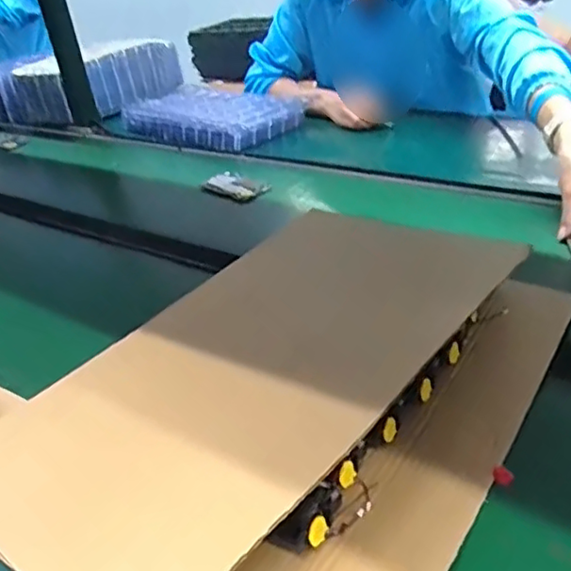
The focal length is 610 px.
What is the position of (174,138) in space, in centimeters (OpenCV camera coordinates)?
(-22.3, -29.8, 123.0)

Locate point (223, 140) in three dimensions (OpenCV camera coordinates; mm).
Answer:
(-118, -275, 1161)

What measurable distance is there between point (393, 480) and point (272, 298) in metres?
0.265

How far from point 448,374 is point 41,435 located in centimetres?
37.0

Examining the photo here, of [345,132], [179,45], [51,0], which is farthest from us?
[179,45]

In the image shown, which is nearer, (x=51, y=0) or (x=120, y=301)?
(x=51, y=0)

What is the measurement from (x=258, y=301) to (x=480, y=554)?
1.106 feet

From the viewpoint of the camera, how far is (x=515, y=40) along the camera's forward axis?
92.8 centimetres

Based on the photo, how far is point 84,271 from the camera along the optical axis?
1.455 m

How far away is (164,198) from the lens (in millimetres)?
1470

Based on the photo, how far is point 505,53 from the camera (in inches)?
36.83

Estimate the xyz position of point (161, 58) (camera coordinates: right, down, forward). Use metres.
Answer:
(-0.295, -0.540, 1.452)

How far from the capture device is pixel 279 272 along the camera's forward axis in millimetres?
713

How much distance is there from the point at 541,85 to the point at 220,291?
0.548 metres

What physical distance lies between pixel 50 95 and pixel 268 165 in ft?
2.059

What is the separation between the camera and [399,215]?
1097 mm

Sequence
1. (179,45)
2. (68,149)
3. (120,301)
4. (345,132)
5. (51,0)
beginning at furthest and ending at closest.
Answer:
(179,45), (120,301), (68,149), (345,132), (51,0)

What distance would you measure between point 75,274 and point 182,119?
507mm

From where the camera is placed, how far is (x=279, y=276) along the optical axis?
709mm

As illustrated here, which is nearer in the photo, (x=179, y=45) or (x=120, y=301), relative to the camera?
(x=120, y=301)

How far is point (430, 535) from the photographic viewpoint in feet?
1.428

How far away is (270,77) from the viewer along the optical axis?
1.304 meters

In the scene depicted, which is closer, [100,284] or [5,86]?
[5,86]
